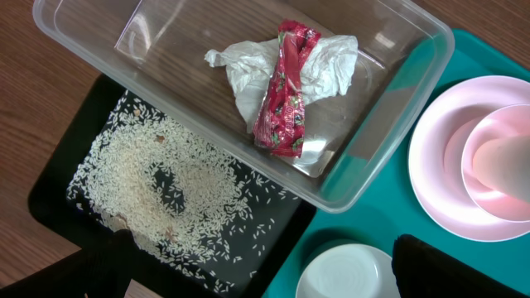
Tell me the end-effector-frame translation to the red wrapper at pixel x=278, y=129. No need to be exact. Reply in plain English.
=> In the gripper frame, the offset from the fingertips to the red wrapper at pixel x=278, y=129 is 13 mm right, 28 mm down and 180 mm forward.
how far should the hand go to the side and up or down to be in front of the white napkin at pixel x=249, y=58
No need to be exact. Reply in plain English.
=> The move is 16 mm left and 37 mm up.
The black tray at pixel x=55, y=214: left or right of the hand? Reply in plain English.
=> Left!
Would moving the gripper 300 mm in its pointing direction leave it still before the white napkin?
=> no
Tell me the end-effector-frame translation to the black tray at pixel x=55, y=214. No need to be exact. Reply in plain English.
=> Measured from the fingertips in gripper coordinates, the black tray at pixel x=55, y=214 lies 247 mm left, 134 mm down and 176 mm forward.
